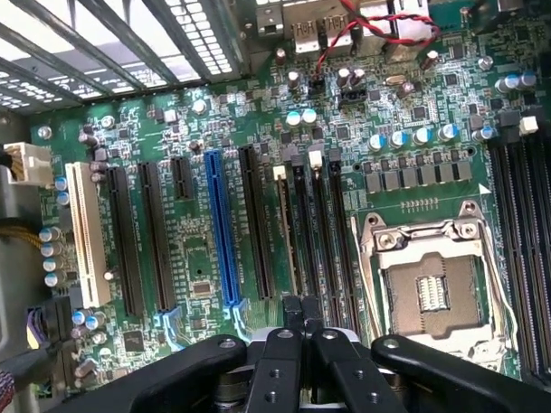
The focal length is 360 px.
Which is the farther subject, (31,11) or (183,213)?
(183,213)

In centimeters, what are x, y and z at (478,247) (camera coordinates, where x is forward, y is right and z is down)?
(19.8, 11.3, 2.3)

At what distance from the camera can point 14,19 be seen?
12.9 centimetres

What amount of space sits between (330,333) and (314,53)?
0.502 ft

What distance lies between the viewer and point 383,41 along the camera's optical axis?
19.1 cm

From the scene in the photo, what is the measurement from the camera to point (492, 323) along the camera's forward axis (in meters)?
0.20

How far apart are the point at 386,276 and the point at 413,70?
4.81 inches

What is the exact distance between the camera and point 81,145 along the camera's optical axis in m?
0.22

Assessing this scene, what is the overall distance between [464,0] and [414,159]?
90 mm

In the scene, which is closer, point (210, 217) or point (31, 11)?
point (31, 11)

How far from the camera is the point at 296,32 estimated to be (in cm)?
19.6

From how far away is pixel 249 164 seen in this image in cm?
20.5

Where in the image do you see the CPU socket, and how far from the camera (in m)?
[430,287], 0.205 m

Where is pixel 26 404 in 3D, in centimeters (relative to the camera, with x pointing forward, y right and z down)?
(20.4, -14.5, 11.6)

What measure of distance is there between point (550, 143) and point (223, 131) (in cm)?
18.6

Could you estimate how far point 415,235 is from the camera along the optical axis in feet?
0.67

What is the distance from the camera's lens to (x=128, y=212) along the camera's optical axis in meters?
0.21

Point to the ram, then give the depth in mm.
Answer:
(285, 234), 209 mm
